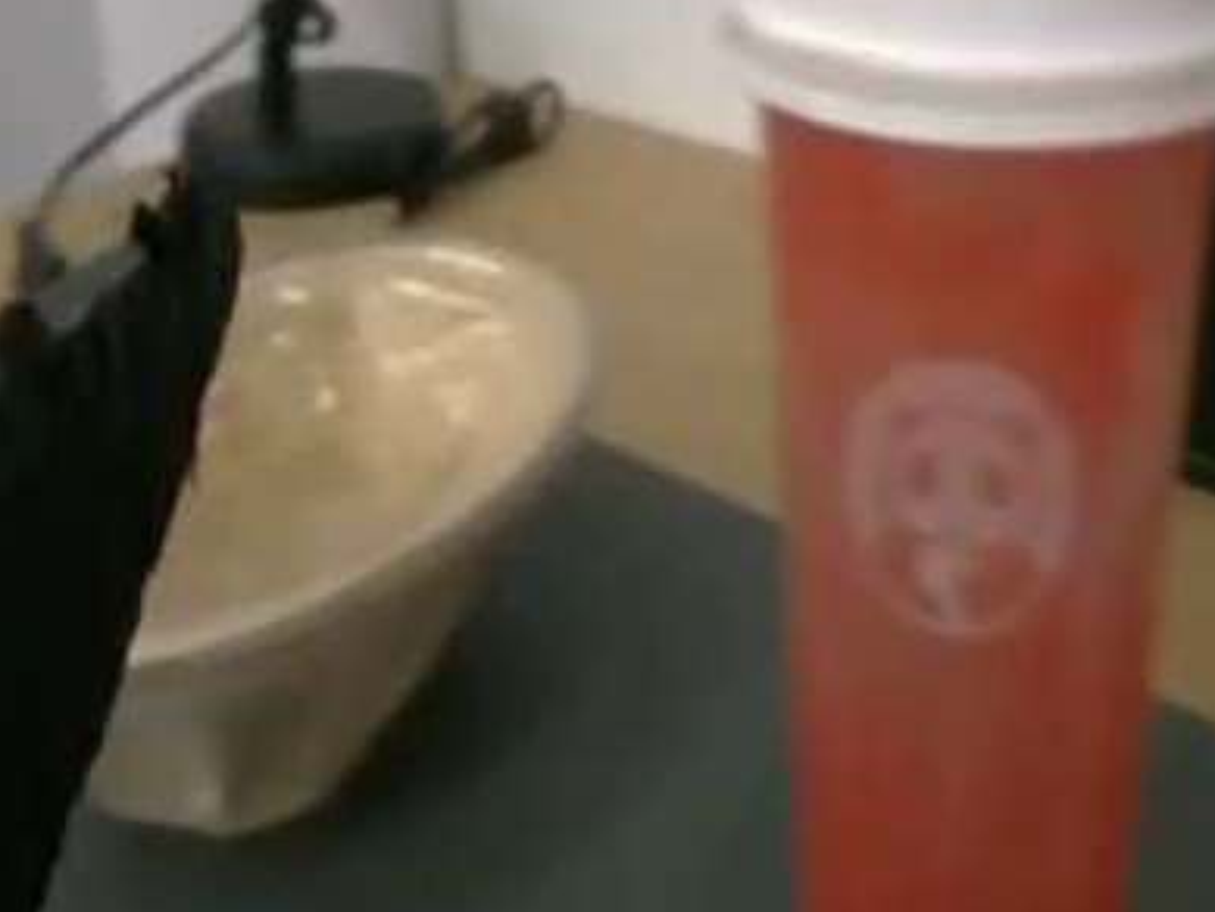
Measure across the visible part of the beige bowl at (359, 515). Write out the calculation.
Physical size ~ 17.1 cm
Edge pixels: (265, 826), (443, 243)
Size in the image = sqrt((443 - 265)**2 + (826 - 243)**2) = 610 px
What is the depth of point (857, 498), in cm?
25.0
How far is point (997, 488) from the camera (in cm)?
23.9
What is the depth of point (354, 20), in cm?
104.2
